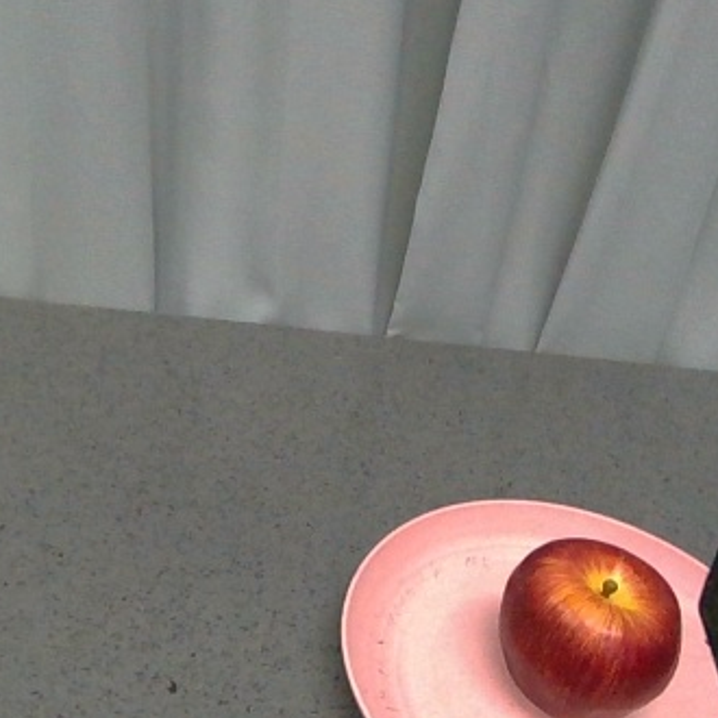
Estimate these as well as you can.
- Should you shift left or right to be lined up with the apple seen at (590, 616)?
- Looks like right.
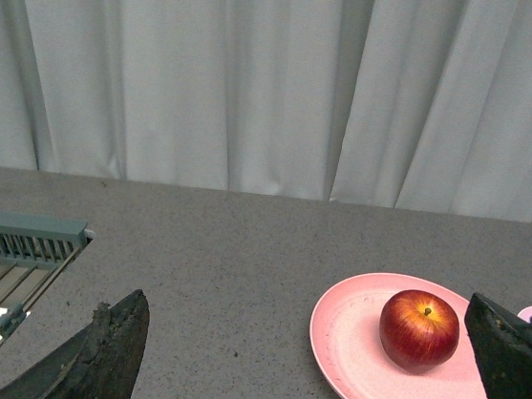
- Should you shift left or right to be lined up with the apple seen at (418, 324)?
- Looks like right.
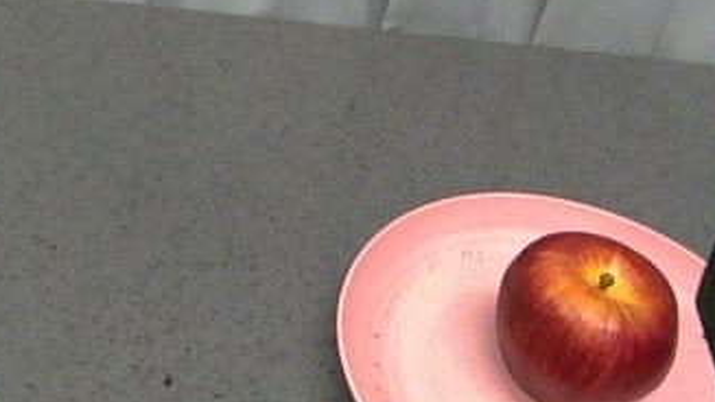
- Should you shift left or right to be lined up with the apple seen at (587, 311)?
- Looks like right.
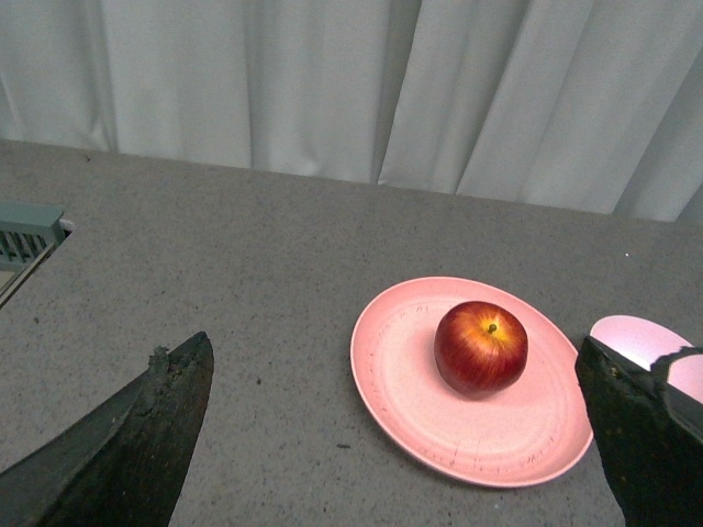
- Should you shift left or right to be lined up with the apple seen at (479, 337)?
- Looks like right.
